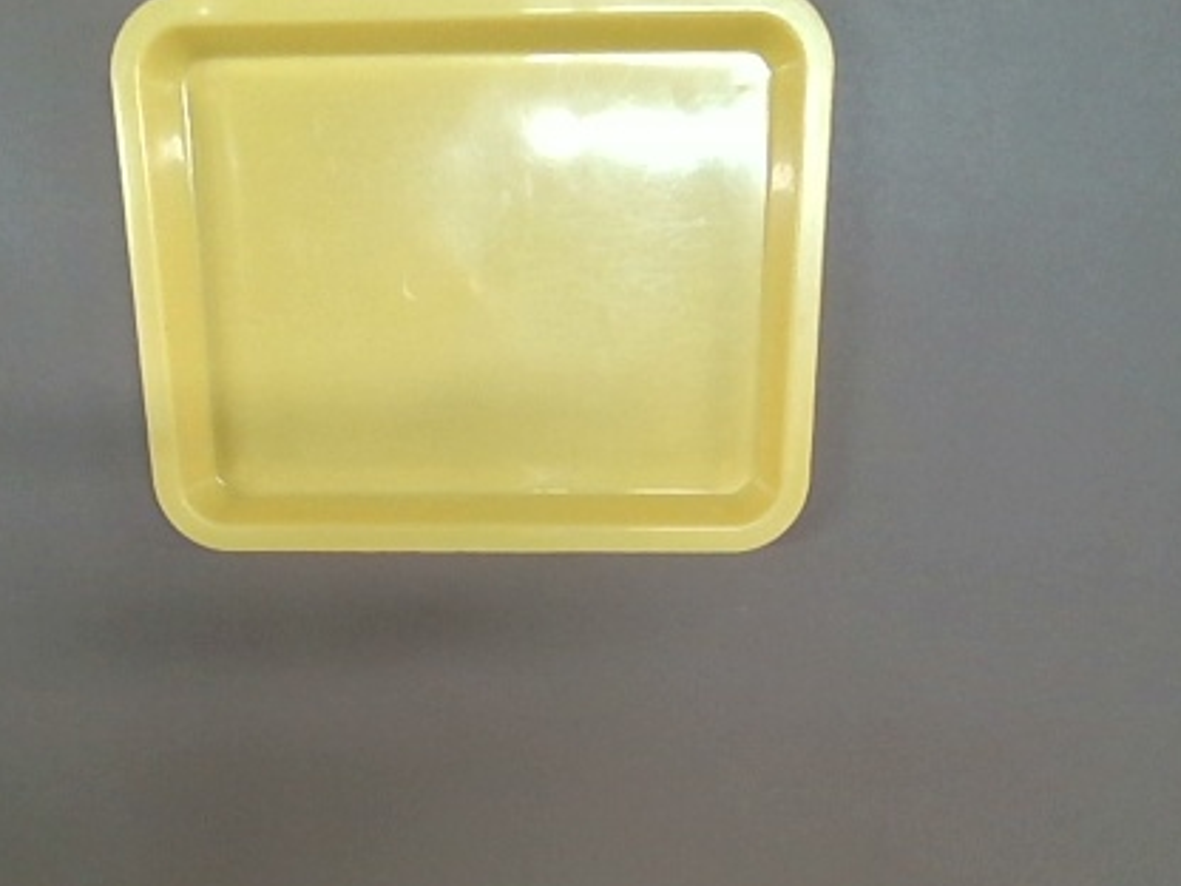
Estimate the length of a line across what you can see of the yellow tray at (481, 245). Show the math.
Real span ≈ 33.1 cm
Edges: (132, 266), (819, 266)
Apparent span = 819 - 132 = 687 px
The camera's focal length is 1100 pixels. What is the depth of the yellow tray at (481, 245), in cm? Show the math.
Depth = focal length · real span / apparent span = 1100 · 33.1 / 687 = 53.0 cm
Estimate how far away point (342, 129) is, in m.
0.54
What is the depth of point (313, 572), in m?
0.60
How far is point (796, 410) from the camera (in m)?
0.54
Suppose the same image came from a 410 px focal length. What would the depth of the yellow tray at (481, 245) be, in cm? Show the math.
Depth = focal length · real span / apparent span = 410 · 33.1 / 687 = 19.8 cm
